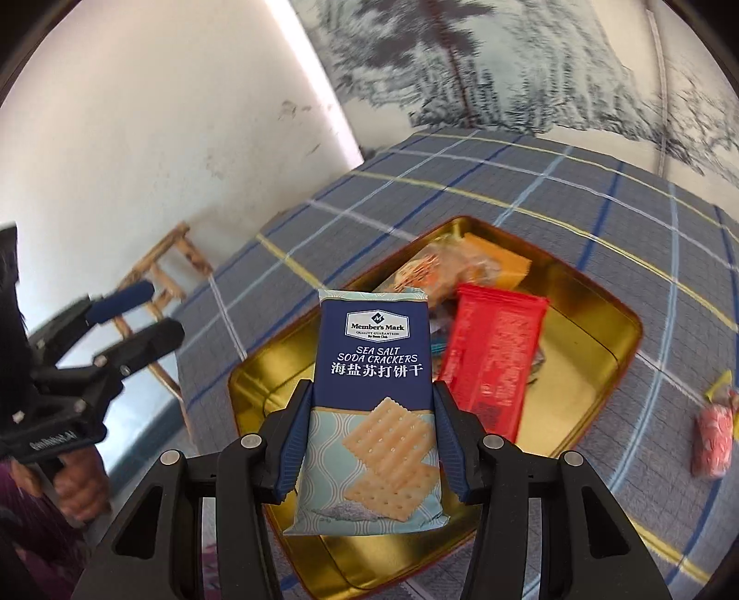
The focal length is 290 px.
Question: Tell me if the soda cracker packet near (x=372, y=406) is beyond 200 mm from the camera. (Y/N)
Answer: N.

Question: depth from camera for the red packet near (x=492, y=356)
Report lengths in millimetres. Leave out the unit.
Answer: 142

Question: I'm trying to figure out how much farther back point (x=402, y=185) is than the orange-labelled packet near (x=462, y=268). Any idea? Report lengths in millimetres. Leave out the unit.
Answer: 208

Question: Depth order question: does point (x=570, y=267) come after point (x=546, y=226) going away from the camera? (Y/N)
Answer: N.

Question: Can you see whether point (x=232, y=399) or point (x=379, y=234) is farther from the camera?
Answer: point (x=379, y=234)

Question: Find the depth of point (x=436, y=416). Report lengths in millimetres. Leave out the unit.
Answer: 100

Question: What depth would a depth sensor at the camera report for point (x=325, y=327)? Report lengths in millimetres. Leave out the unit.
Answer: 131

